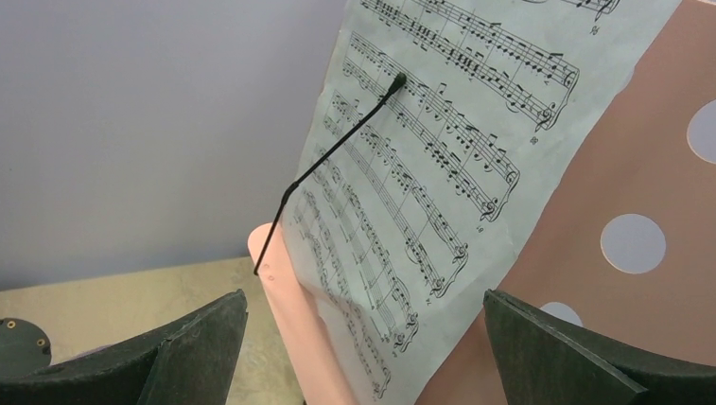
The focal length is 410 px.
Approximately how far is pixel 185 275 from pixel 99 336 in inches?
7.21

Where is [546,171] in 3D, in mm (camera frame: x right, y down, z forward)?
(66, -11, 142)

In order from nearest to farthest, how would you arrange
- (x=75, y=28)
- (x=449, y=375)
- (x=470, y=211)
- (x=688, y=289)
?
(x=688, y=289)
(x=470, y=211)
(x=449, y=375)
(x=75, y=28)

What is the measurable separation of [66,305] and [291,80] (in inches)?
21.63

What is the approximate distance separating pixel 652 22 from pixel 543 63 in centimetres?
4.1

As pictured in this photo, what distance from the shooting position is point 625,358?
0.07 meters

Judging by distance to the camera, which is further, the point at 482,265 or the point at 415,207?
the point at 415,207

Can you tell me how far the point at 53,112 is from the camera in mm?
595

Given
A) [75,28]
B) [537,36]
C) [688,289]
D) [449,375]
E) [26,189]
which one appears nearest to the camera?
[688,289]

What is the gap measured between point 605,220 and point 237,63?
0.65m

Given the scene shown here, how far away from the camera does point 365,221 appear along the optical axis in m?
0.25

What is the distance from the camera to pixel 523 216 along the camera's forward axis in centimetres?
15.1

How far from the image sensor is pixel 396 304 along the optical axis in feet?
0.70

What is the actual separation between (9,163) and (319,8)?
52.2 centimetres

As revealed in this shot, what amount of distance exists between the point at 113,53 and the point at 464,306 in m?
0.62

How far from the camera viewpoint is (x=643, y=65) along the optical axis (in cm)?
13.1

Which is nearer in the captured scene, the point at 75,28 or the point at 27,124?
the point at 75,28

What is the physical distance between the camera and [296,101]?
76.6cm

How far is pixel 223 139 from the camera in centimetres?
74.7

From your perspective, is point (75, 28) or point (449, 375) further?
point (75, 28)

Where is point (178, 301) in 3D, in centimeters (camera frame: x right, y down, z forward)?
(-34.0, 18.8, 78.9)

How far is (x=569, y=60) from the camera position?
13.8 cm

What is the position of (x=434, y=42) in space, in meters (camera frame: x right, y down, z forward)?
(0.039, -0.082, 0.208)
